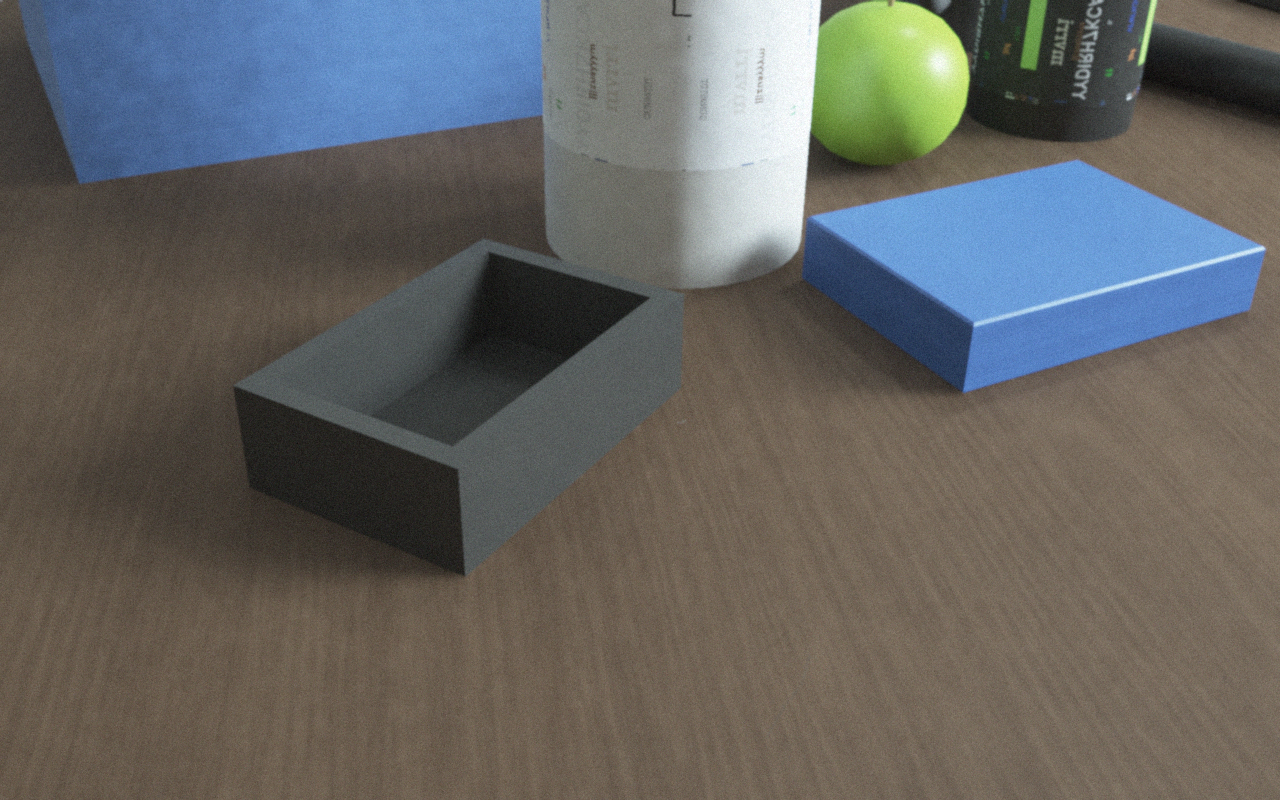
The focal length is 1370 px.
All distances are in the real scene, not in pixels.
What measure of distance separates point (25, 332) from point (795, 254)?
24.3 cm

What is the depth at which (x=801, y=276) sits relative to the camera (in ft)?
1.467

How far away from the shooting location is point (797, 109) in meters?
0.428

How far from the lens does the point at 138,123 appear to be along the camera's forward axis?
0.505 metres

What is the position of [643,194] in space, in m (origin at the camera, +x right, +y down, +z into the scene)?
(0.001, -0.063, 0.423)

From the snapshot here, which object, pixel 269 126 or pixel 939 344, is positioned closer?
pixel 939 344

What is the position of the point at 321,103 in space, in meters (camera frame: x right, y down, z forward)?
(-0.124, -0.115, 0.532)

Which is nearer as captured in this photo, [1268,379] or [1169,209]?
[1268,379]

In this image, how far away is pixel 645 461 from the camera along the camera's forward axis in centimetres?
35.3

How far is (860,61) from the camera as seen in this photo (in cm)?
49.5

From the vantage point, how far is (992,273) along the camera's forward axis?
1.310 ft

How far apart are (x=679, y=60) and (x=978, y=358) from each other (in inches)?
4.80

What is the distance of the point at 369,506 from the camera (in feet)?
1.043

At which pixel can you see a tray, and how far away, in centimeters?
(452, 385), 37.8 centimeters

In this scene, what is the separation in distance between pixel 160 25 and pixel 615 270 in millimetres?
196

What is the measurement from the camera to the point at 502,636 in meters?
0.294

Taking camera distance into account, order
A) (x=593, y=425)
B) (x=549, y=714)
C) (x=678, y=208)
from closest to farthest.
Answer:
(x=549, y=714) < (x=593, y=425) < (x=678, y=208)
